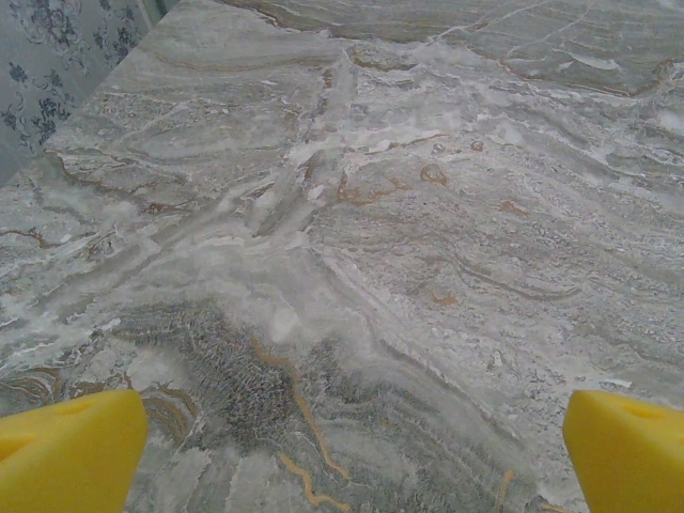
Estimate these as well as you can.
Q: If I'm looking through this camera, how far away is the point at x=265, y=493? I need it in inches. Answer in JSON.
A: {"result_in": 5.3}
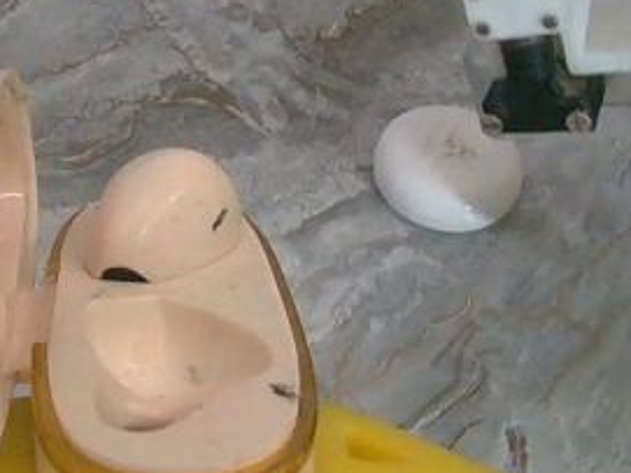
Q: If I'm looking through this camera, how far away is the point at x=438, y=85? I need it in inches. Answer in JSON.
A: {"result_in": 14.4}
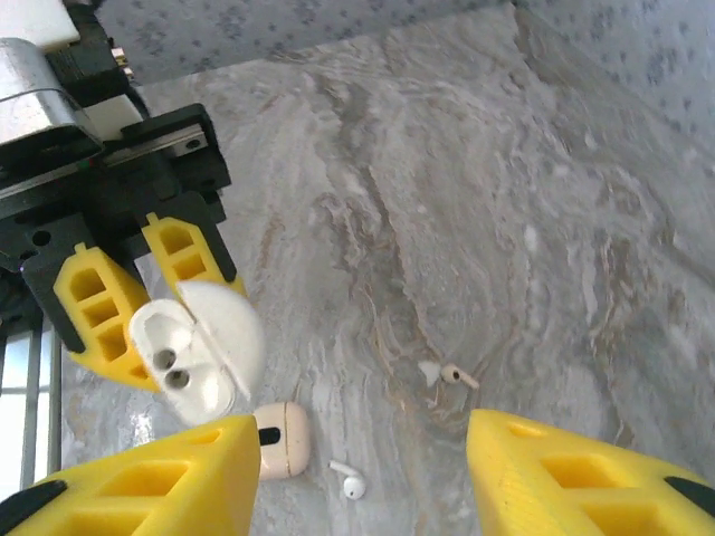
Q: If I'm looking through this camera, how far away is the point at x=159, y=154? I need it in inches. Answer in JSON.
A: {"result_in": 6.6}
